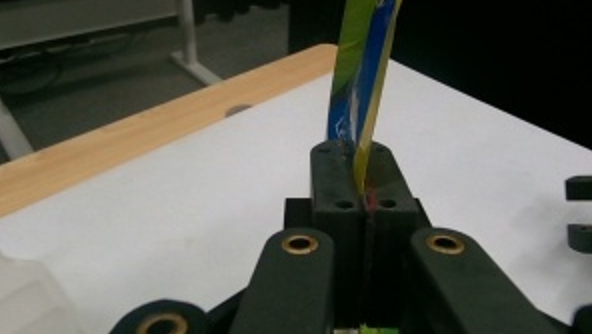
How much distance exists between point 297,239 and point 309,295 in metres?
0.015

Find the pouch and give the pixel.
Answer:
[371,39]

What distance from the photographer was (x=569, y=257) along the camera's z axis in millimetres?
448

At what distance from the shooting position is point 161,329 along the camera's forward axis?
60mm

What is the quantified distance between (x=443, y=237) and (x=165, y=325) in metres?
0.047

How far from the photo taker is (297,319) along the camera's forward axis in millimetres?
58

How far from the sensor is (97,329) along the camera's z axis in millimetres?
391

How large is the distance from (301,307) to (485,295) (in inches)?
1.03

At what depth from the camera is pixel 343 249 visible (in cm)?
8.4

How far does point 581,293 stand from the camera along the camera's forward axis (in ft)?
1.368

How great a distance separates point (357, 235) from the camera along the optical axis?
3.29 inches

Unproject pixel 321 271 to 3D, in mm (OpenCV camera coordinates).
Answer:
(4, 16, 67)

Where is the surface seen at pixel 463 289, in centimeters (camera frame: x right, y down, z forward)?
(2.4, 1.8, 6.3)

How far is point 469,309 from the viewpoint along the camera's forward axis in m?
0.059
